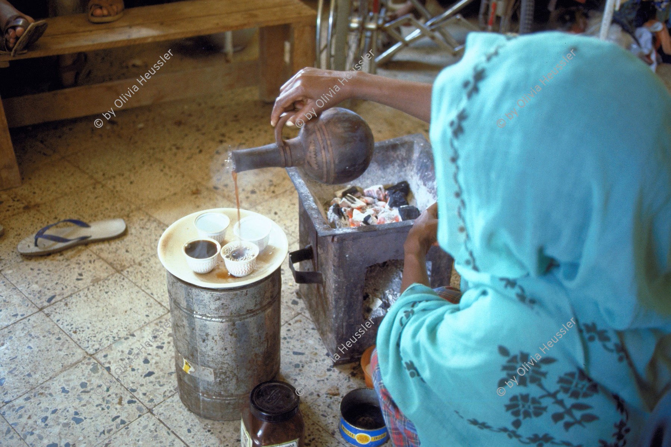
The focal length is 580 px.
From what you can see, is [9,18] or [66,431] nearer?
[66,431]

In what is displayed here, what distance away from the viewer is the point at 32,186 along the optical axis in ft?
11.6

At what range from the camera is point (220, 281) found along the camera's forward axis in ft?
6.19

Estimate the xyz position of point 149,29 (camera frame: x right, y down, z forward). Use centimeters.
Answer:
(-117, -122, 367)

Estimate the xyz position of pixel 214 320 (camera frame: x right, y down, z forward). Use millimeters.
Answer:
(-404, 324, 1937)

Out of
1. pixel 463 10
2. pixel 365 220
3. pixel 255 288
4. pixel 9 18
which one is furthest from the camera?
pixel 463 10

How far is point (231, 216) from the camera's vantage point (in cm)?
221

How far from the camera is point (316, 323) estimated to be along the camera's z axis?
8.67 feet

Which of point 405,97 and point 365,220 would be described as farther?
point 365,220

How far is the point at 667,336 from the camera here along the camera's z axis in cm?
129

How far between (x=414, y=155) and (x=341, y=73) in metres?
0.78

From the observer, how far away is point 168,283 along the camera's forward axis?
2.02m

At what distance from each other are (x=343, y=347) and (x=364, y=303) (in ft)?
0.77

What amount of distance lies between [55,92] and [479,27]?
3661 mm

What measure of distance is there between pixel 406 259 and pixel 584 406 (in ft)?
2.26

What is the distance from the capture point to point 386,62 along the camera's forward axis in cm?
537

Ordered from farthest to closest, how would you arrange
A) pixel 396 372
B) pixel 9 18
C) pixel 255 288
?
pixel 9 18, pixel 255 288, pixel 396 372

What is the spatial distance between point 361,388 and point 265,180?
6.29 feet

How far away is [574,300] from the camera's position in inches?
46.1

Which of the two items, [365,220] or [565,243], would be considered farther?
[365,220]

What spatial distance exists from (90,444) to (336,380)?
0.96 metres

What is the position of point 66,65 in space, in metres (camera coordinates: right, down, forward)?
(-1.87, -1.10, 4.05)

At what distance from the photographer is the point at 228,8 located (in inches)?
159
